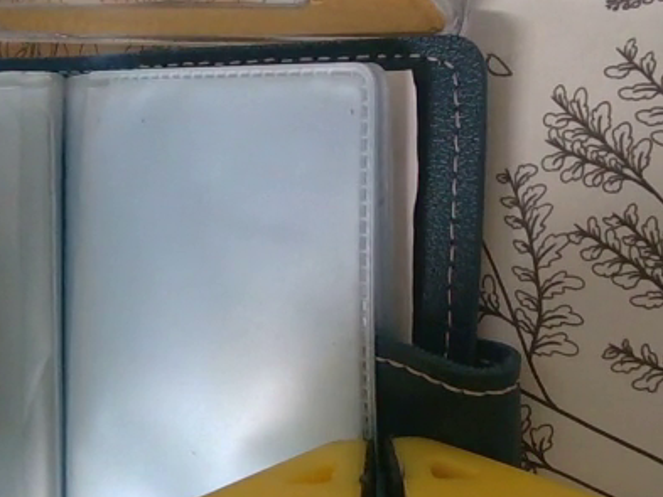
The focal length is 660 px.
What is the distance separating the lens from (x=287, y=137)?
9.0 cm

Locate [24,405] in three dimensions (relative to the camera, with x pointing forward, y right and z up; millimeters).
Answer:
(117, -52, -27)

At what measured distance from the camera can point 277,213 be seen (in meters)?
0.092

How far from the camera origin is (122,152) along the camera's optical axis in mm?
104

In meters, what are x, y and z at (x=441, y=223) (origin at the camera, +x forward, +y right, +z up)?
(0.086, 0.015, 0.003)

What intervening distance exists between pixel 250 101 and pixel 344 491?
0.171 ft

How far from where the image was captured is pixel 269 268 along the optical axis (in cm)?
9.3

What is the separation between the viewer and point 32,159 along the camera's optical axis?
0.369ft

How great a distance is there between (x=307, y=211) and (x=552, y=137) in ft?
0.113

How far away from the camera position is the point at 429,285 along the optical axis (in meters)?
0.087

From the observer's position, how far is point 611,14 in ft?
0.267

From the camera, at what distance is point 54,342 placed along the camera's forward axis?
0.114m

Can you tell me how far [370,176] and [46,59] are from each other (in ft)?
0.220

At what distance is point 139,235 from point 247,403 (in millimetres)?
31

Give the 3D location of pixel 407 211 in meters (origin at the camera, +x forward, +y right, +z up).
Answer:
(0.087, 0.010, 0.005)

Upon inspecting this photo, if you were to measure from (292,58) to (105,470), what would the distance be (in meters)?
0.073

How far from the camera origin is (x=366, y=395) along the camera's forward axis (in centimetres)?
8.8
